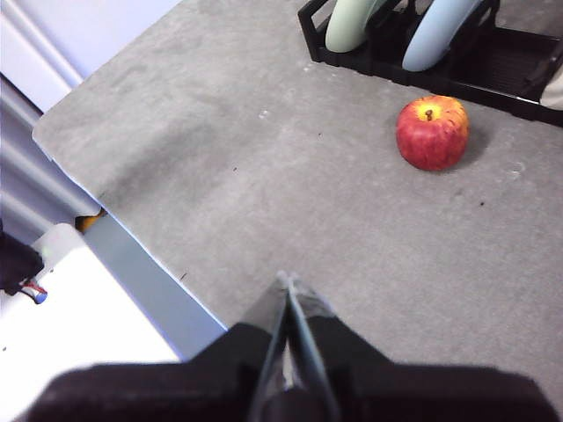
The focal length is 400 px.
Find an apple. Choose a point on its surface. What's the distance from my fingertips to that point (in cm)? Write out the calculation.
Where the fingertips would meet: at (288, 286), depth: about 13.4 cm
Apple: at (433, 123), depth: about 38.6 cm
Ahead = object depth - fingertip depth = 38.6 - 13.4 = 25.2 cm
Right of the fingertips: about 14.0 cm
Down from the fingertips: about -11.0 cm
Total distance = sqrt(ahead^2 + right^2 + down^2) = sqrt(25.2^2 + 14.0^2 + (-11.0)^2) = 30.9 cm
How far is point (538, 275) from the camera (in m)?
0.342
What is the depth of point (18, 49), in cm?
122.7
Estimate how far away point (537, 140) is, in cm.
41.3
